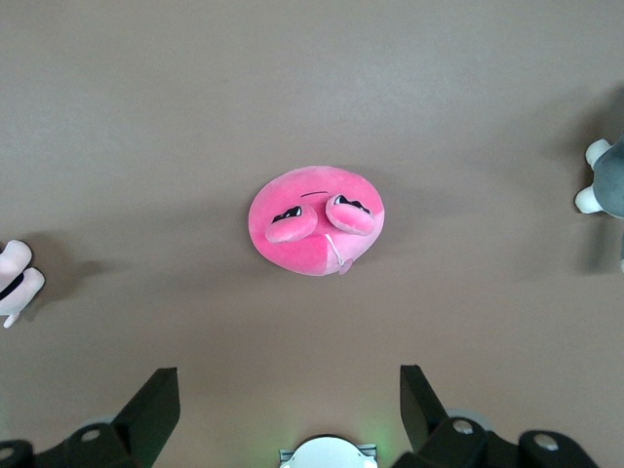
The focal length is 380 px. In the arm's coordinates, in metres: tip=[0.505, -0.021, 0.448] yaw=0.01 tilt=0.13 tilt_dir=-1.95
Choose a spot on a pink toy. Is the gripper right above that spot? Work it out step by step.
Pink toy: at (317, 214)
Where the gripper would land: (314, 228)
Offset right in the image ≈ 0.003 m
Offset up in the image ≈ 0.015 m
Image right, in the arm's axes = (cos(yaw), sin(yaw)) = (cos(0.01), sin(0.01)) = (1.000, 0.010)
Image up, in the arm's axes = (-sin(yaw), cos(yaw)) = (-0.010, 1.000)
Move = offset right × image right + offset up × image up = 0.003 × (1.000, 0.010) + 0.015 × (-0.010, 1.000) = (0.003, 0.015) m
Goal = tip + move = (0.505, -0.021) + (0.003, 0.015) = (0.508, -0.006) m
Length of the move = √(0.003² + 0.015²) = 0.015 m
Lined up (within 0.02 m)? 0.015 < 0.02, so yes
